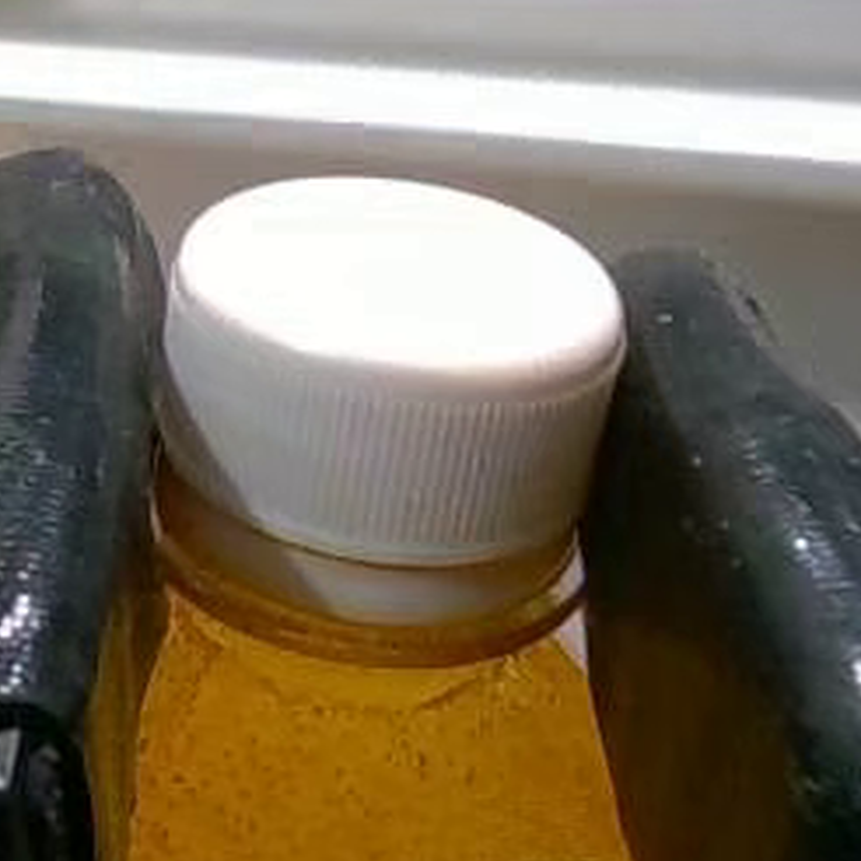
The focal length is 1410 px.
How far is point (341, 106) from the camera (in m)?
0.229
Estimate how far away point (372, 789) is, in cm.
8.8
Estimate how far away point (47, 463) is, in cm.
6.6
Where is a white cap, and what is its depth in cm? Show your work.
Location: (397, 351)
Opposite edges: (167, 344), (608, 399)
Apparent span = √((608 − 167)² + (399 − 344)²) = 444 px
Physical span ≈ 2.5 cm
Distance from the camera = focal length × physical span / apparent span = 1410 × 2.5 / 444 = 7.9 cm
